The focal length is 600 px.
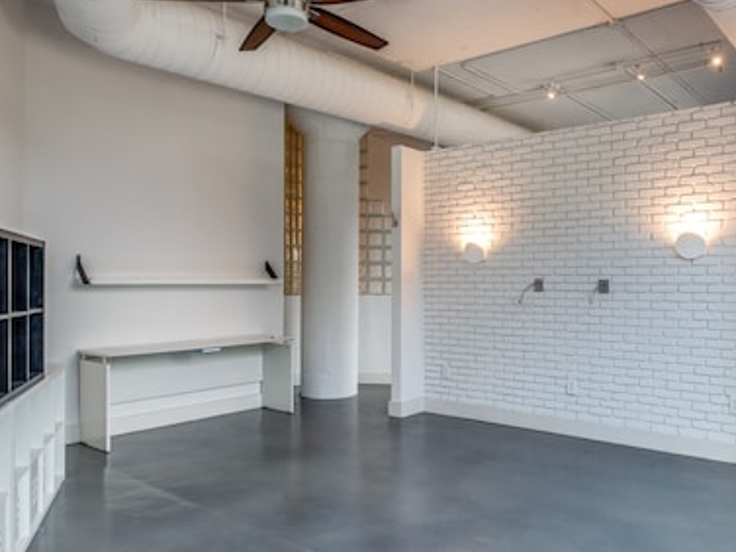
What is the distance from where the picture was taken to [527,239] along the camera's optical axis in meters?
5.70

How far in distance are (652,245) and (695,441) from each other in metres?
1.62

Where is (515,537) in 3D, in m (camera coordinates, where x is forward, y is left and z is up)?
(3.21, -0.82, -1.43)

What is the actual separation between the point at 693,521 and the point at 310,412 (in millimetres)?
4069

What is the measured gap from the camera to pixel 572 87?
23.6ft

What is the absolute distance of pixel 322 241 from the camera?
24.1 feet

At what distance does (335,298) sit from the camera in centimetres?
730

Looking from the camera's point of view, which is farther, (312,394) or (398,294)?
(312,394)

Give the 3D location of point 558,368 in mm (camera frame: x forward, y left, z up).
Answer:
(5446, -1782, -866)

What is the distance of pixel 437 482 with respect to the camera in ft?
13.6

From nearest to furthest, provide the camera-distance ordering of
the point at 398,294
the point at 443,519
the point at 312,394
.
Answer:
the point at 443,519
the point at 398,294
the point at 312,394

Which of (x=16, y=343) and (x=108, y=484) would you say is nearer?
(x=16, y=343)

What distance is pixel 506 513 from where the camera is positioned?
3.55m

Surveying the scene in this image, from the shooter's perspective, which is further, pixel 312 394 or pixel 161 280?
pixel 312 394

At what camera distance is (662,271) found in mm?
4817

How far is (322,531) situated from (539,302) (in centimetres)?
316

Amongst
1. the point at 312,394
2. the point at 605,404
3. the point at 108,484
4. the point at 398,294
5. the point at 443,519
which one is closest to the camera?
the point at 443,519

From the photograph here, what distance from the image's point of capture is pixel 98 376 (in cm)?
509

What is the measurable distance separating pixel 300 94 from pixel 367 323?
3.93 meters

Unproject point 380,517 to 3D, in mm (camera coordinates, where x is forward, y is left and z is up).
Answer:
(3530, -84, -1432)

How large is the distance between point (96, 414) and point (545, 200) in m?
4.37

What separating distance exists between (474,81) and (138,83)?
371 centimetres

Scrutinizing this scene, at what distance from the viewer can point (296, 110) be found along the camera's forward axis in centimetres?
722
